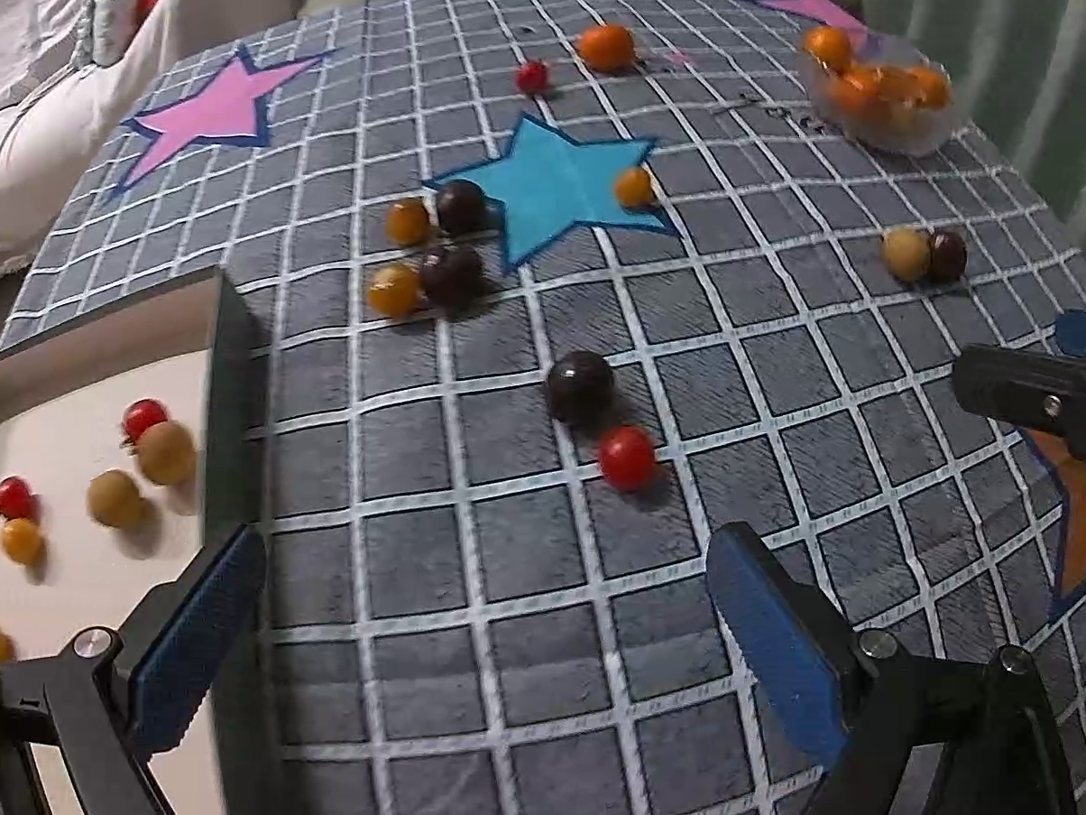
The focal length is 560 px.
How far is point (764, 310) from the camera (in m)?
0.216
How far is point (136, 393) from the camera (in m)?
0.233
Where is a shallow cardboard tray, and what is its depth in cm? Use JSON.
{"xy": [36, 412], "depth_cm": 23.8}
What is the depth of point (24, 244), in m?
0.951
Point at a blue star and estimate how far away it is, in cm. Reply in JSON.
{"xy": [552, 180], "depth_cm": 27.8}
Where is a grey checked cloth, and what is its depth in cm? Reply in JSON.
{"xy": [512, 706], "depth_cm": 15.0}
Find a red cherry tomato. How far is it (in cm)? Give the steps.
Position in the image: (627, 458)
Edge pixels: (626, 426), (626, 490)
Apparent size = 490 − 426 = 64 px
Actual size ≈ 2.1 cm
Depth = focal length × actual size ÷ apparent size = 560 × 2.1 ÷ 64 = 18.4 cm
